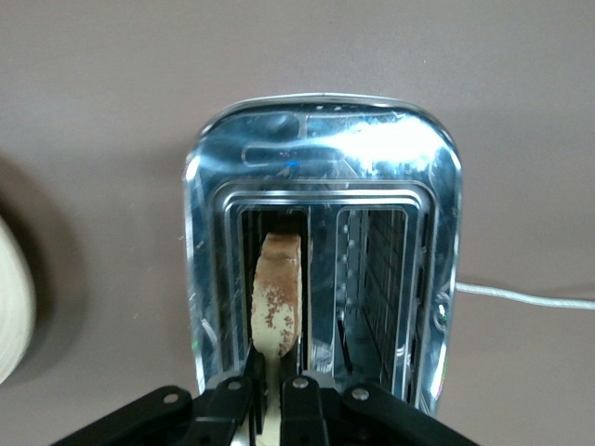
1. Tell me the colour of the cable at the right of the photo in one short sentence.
The cable is white.
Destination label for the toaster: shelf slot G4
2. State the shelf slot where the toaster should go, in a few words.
Shelf slot G4
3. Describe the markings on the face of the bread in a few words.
Patchy brown toasted areas
4. Is the separation between the point at (127, 286) and the camera under 7 inches? Return a boolean.
False
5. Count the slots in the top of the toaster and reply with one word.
Two
6. From where this photo was taken, how far away is the point at (331, 109)?
7.2 inches.
7. Judging from the image, how far is the toast at (277, 299) from the point at (456, 222)?
4.5 inches.
8. Who's closer to the camera, the point at (456, 222) or the toast at (277, 299)?
The toast at (277, 299).
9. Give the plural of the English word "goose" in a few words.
The plural is geese
